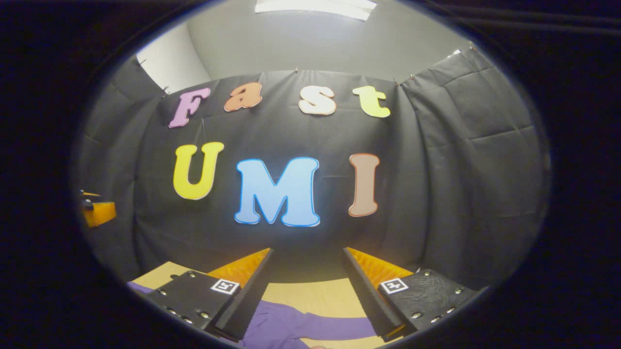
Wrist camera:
point (351, 216) z-depth = 65 cm
point (350, 113) or point (309, 251) nearer camera = point (309, 251)
sensor-to-point (181, 207) distance = 55 cm
distance from camera to point (203, 87) = 73 cm
